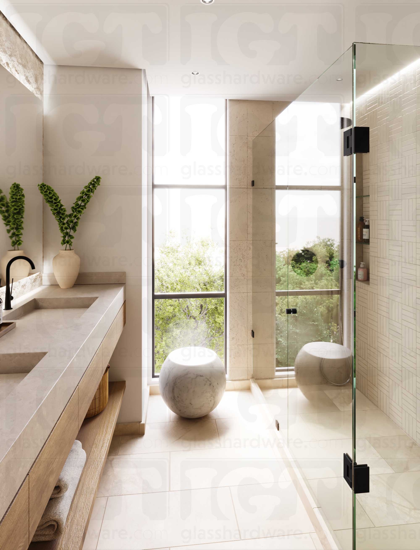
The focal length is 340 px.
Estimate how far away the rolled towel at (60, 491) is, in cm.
110.8
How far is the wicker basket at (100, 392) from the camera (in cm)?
204.1
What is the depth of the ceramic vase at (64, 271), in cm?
218.8
